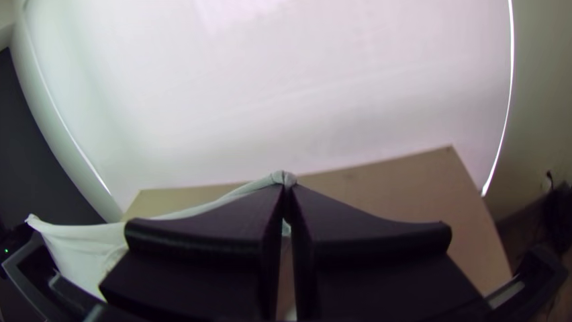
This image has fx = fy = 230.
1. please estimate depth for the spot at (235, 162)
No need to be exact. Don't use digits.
seventy-two centimetres
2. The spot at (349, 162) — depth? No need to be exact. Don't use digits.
sixty-six centimetres
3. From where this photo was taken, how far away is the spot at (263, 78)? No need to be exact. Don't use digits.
fifty-four centimetres
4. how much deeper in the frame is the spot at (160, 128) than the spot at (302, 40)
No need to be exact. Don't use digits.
twenty-two centimetres
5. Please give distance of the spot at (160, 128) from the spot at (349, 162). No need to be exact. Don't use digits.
sixty-one centimetres
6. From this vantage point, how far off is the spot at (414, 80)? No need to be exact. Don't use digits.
forty-eight centimetres
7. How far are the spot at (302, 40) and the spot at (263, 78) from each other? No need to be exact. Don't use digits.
thirteen centimetres
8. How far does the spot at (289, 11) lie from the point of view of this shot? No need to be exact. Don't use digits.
forty-three centimetres
